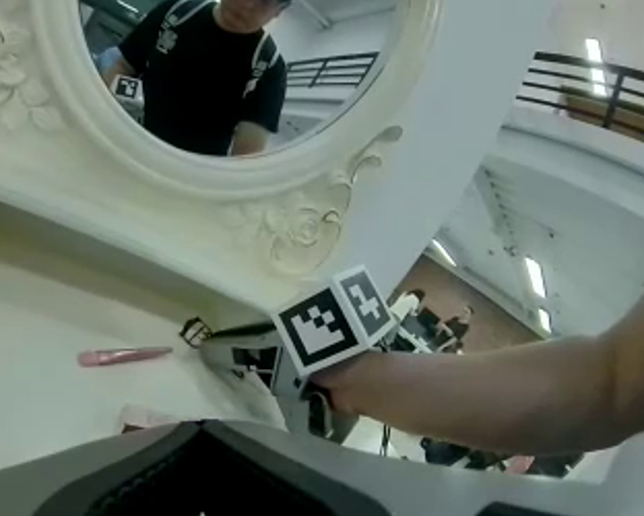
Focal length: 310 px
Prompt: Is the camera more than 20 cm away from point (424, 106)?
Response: yes

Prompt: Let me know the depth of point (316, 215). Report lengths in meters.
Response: Around 0.522 m.

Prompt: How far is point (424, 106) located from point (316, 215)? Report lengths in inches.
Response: Roughly 11.1 in in a straight line.

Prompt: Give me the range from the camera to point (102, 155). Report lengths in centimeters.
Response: 29.7 cm, roughly.

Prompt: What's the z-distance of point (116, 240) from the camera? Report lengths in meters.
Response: Looks like 0.257 m.

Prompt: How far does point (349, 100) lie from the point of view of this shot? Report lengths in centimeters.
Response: It's about 50.9 cm away.

